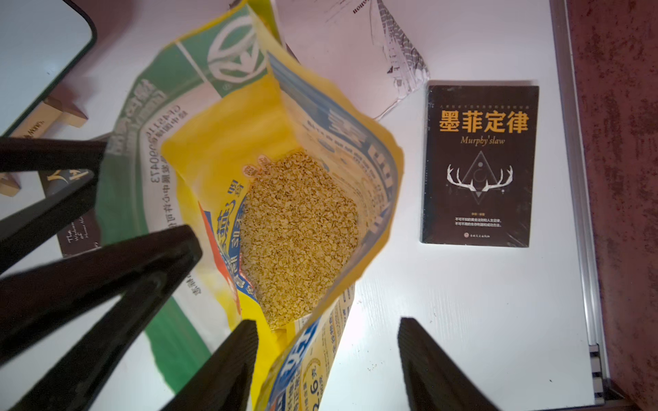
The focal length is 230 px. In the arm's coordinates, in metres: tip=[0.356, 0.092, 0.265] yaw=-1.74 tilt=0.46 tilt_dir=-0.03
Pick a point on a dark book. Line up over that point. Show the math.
Dark book: pixel (480, 119)
Spot straight below the gripper: (336, 250)
Error right in the image ~ 0.197 m
Error up in the image ~ 0.158 m
Image right, in the arm's axes = (cos(yaw), sin(yaw)) = (cos(-1.74), sin(-1.74)) = (-0.168, -0.986)
Image up, in the arm's axes = (-sin(yaw), cos(yaw)) = (0.986, -0.168)
Move = error right * image right + error up * image up = 0.197 * (-0.168, -0.986) + 0.158 * (0.986, -0.168) = (0.123, -0.221) m
Target = tip + move = (0.356, 0.092) + (0.123, -0.221) = (0.479, -0.129) m
Distance to move = sqrt(0.123**2 + (-0.221)**2) = 0.253 m
Lined up already (within 0.02 m)? 0.253 >= 0.02, so no
